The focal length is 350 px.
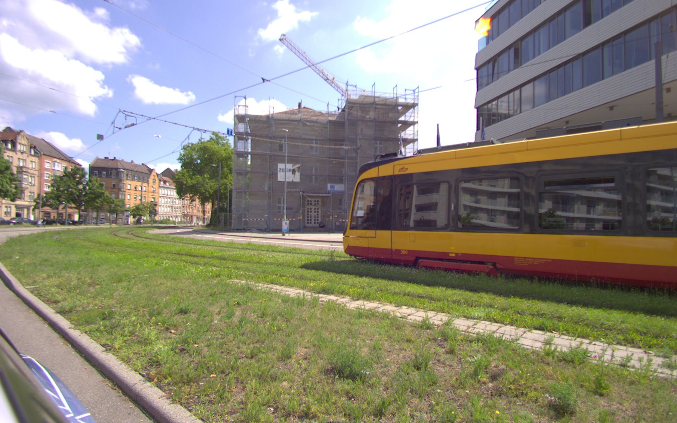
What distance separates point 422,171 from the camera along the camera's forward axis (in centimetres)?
968

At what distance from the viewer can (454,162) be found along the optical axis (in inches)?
358

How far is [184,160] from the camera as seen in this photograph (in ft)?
208

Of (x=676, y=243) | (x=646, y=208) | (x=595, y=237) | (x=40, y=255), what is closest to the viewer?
(x=676, y=243)

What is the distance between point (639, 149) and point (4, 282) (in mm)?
13800

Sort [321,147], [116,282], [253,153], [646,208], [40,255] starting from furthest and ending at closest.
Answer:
1. [321,147]
2. [253,153]
3. [40,255]
4. [646,208]
5. [116,282]

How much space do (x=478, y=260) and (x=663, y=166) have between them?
3835 millimetres

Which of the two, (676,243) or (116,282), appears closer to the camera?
(676,243)

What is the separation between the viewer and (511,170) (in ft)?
27.0

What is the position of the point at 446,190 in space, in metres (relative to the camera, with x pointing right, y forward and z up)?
(3.72, 11.56, 0.64)

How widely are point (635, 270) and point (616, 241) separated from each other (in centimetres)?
59

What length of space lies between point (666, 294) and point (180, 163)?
66406mm

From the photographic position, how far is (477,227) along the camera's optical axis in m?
8.58

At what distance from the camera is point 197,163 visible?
2700 inches

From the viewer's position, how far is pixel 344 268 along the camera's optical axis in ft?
32.1

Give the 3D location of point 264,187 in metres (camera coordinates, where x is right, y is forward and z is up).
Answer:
(-7.79, 39.89, 2.52)

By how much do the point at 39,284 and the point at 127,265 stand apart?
2913 millimetres

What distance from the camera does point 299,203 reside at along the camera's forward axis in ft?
128

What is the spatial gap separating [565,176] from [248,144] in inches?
1356

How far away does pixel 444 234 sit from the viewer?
906 centimetres

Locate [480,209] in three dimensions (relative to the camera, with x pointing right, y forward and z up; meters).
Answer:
(3.60, 8.62, 0.02)

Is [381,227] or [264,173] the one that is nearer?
[381,227]

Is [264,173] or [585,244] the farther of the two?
[264,173]
